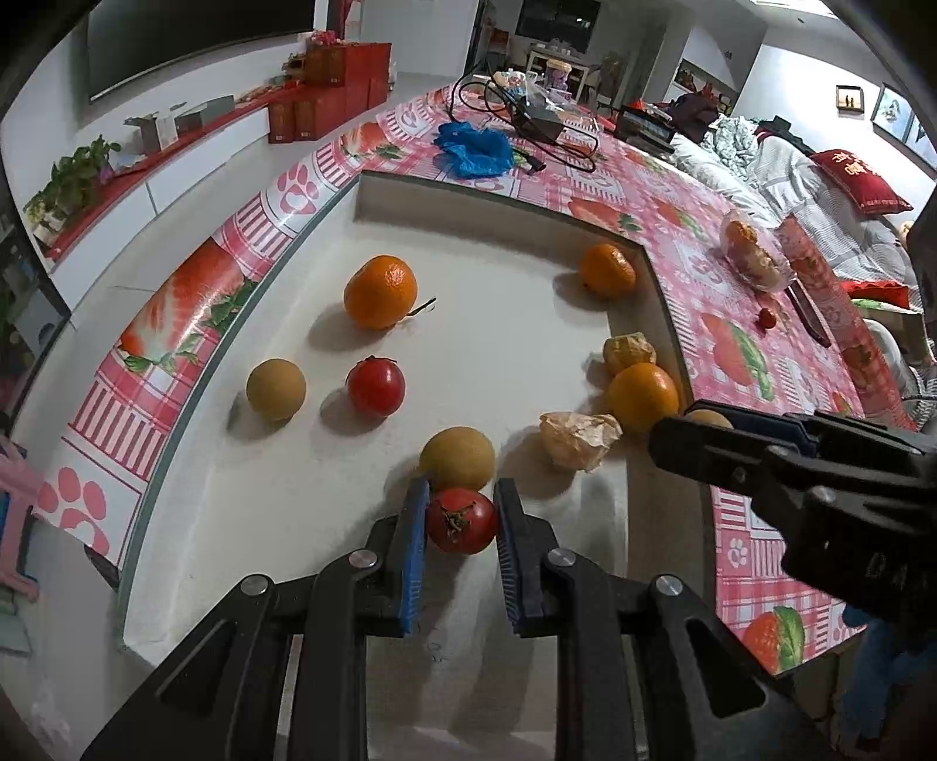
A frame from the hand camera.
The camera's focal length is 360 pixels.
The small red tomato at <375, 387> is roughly 2.4 cm across.
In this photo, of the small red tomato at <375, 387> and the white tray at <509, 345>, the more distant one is the white tray.
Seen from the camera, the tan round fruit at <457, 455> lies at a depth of 11.9 cm.
